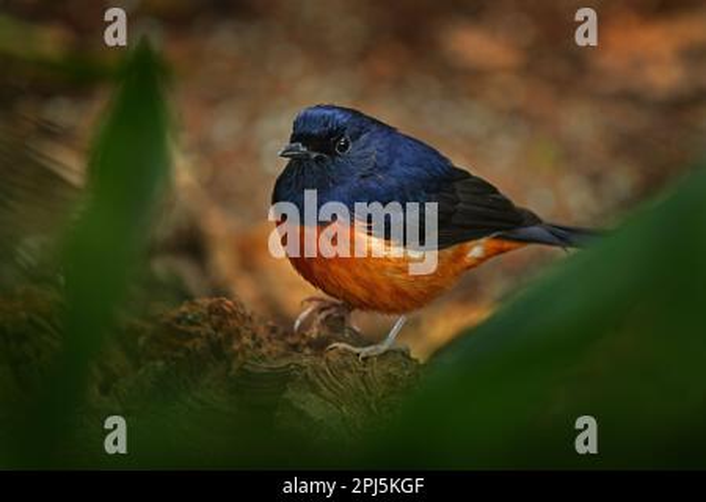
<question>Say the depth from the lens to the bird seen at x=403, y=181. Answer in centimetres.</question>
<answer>Approx. 55.8 centimetres</answer>
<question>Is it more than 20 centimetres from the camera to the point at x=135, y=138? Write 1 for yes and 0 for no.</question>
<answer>1</answer>
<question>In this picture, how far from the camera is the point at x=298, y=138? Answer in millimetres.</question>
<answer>Approx. 562 millimetres</answer>
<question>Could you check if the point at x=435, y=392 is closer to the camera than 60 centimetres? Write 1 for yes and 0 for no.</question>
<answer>1</answer>
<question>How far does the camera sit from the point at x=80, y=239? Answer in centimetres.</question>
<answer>Approx. 30.0 centimetres</answer>
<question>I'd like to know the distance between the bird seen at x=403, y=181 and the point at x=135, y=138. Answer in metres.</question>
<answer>Approx. 0.264 metres</answer>
